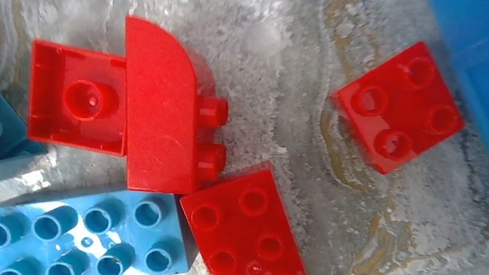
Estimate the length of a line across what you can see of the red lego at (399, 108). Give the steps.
Physical size ≈ 3.1 cm
Edges: (376, 68), (424, 150)
Size in pixels = sqrt((424 - 376)^2 + (150 - 68)^2) = 95 px
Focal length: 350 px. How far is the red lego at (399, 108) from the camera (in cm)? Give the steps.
Depth = focal length * physical size / size in pixels = 350 * 3.1 / 95 = 11.4 cm
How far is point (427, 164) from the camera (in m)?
0.14
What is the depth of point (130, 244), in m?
0.12
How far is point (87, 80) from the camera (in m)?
0.11
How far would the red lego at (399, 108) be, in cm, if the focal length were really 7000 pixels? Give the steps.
Depth = focal length * physical size / size in pixels = 7000 * 3.1 / 95 = 228.4 cm
